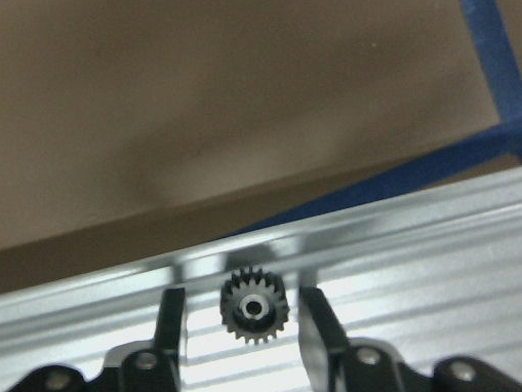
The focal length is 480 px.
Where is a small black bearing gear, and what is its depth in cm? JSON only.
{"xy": [252, 297], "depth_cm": 14.6}
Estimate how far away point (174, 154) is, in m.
0.153
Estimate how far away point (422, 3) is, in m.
0.141
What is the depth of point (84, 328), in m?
0.162
